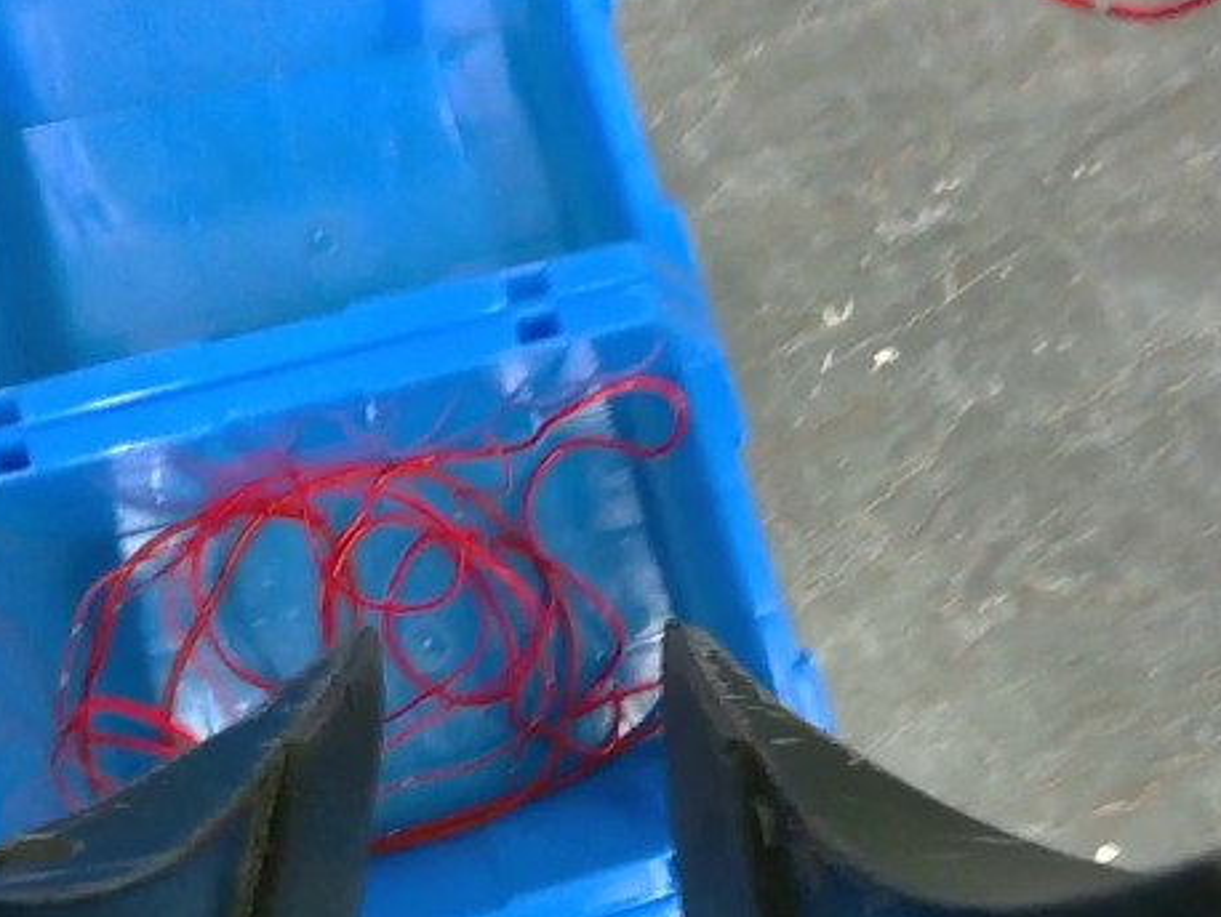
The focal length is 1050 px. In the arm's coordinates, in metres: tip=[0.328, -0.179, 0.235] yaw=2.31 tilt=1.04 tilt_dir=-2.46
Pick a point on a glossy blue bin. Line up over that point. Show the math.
Glossy blue bin: at (123, 139)
Going straight down, the gripper lands at: (459, 684)
Error right in the image ≈ -0.122 m
Error up in the image ≈ 0.193 m
Image right, in the arm's axes = (cos(yaw), sin(yaw)) = (cos(2.31), sin(2.31)) = (-0.674, 0.739)
Image up, in the arm's axes = (-sin(yaw), cos(yaw)) = (-0.739, -0.674)
Move = error right × image right + error up × image up = -0.122 × (-0.674, 0.739) + 0.193 × (-0.739, -0.674) = (-0.060, -0.220) m
Target = tip + move = (0.328, -0.179) + (-0.060, -0.220) = (0.268, -0.399) m
Distance to move = √((-0.060)² + (-0.220)²) = 0.228 m
Lined up before moving (within 0.02 m)? 0.228 ≥ 0.02, so no
